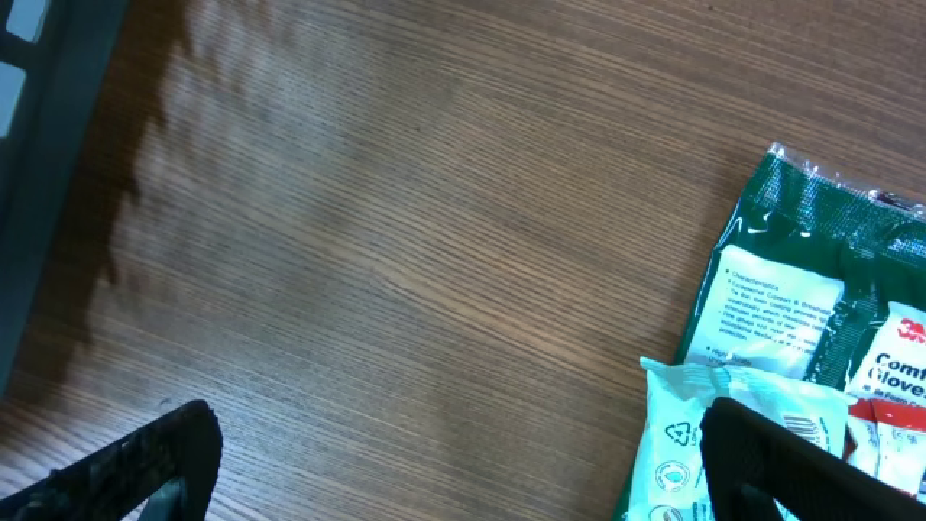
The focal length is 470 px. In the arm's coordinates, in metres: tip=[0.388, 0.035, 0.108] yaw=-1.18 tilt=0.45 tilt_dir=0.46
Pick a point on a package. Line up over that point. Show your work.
Package: pixel (805, 405)
Spot straight below the gripper: (470, 333)
Error right in the picture ~ 0.135 m
Error up in the picture ~ -0.023 m
Picture right, in the arm's axes = (cos(yaw), sin(yaw)) = (cos(-1.18), sin(-1.18)) = (0.381, -0.925)
Picture up, in the arm's axes = (-sin(yaw), cos(yaw)) = (0.925, 0.381)
Move = error right * picture right + error up * picture up = 0.135 * (0.381, -0.925) + (-0.023) * (0.925, 0.381) = (0.030, -0.134) m
Target = tip + move = (0.388, 0.035) + (0.030, -0.134) = (0.418, -0.099) m
Length of the move = sqrt(0.030**2 + (-0.134)**2) = 0.137 m
Already lined up (within 0.02 m)? 0.137 >= 0.02, so no
